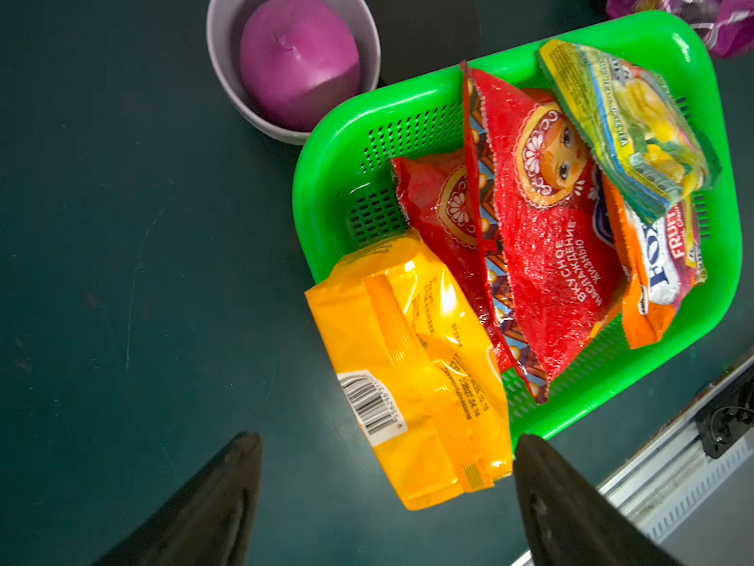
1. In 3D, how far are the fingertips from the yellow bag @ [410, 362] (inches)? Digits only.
2.5
